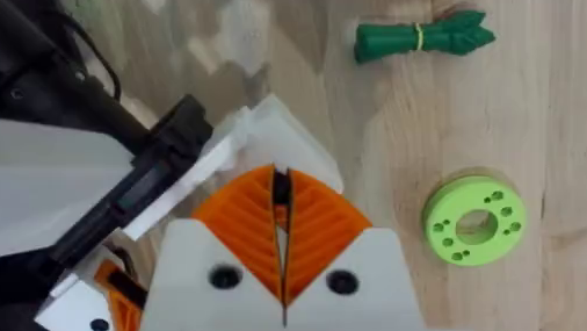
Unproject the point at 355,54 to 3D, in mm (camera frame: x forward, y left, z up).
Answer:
(347, -50, 90)

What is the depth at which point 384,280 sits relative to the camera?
0.450ft

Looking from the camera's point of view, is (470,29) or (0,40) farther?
(470,29)

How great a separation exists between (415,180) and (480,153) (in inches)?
2.38

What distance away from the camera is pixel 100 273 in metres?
0.22

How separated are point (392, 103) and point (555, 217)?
198 millimetres

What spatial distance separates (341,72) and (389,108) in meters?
0.05

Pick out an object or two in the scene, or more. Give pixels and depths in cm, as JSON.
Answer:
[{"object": "green vegetable", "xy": [421, 38], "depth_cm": 32.4}, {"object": "lime-green disc", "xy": [473, 220], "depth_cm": 40.9}]

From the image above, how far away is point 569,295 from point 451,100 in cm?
25.6

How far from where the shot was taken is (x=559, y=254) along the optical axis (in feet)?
1.41

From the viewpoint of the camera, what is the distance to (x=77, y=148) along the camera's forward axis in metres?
0.15

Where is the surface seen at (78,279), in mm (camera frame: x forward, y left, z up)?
(210, 109, -58)

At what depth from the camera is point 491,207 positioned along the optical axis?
0.38 meters

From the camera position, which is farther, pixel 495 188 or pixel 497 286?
pixel 497 286

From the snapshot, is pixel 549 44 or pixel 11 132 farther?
pixel 549 44

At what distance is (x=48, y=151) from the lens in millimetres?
138

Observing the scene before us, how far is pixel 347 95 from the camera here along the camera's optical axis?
0.36 meters

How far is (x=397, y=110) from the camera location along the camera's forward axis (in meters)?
0.37
